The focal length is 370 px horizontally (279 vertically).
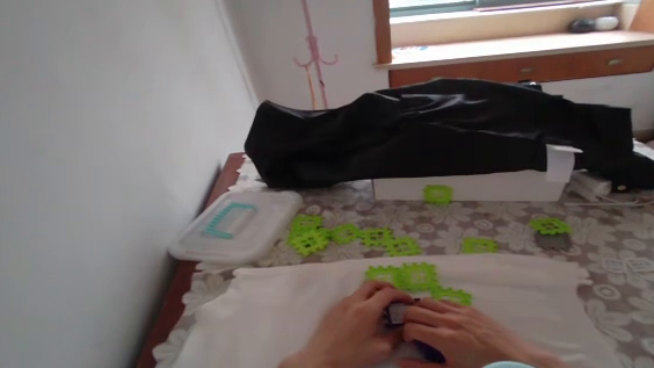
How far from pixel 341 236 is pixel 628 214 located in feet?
1.659

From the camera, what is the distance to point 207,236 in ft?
2.248

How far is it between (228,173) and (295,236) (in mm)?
381

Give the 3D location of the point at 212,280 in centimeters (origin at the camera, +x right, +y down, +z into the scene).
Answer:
(-17.5, 19.7, 57.0)

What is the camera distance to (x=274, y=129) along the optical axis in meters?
0.750

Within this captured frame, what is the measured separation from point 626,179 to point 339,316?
57.3 centimetres

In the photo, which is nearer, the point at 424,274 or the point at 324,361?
the point at 324,361

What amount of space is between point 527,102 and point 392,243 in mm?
421

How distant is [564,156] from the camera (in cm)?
55.3

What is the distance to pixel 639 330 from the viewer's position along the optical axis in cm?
39.1

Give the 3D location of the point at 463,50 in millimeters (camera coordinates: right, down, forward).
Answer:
(761, -972, 2046)

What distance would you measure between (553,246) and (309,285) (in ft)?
1.270

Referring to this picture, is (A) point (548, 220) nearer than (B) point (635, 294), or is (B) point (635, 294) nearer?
(B) point (635, 294)

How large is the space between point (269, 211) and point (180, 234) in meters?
0.168

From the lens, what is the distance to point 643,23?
1968 mm

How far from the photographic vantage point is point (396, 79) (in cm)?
197.5

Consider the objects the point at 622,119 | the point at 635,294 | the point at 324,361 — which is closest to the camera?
the point at 324,361

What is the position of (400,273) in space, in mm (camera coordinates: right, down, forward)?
(107, 172, 511)

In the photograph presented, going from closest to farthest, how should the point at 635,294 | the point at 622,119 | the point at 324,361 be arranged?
the point at 324,361 → the point at 635,294 → the point at 622,119

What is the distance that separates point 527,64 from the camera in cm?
196.6

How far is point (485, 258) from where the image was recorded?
536 millimetres

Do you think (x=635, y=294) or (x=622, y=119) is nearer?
(x=635, y=294)

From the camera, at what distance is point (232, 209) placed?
0.749 meters
